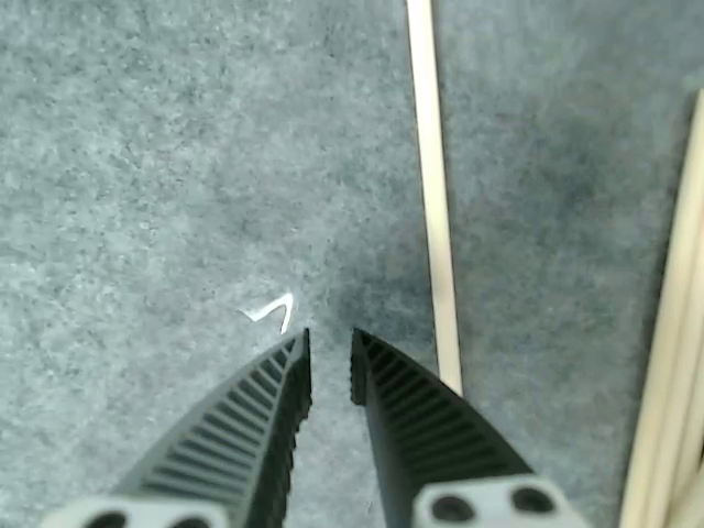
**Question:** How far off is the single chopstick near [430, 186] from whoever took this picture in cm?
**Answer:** About 13 cm.

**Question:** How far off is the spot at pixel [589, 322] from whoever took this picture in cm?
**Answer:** About 14 cm.

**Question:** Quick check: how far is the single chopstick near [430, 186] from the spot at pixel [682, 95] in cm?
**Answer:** About 7 cm.

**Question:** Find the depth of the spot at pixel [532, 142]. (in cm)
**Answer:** About 13 cm.

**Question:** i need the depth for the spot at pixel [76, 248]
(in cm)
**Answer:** About 14 cm.

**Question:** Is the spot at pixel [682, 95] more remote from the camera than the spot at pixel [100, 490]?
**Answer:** No.

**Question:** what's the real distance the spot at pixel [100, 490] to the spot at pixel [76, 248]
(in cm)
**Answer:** About 7 cm.

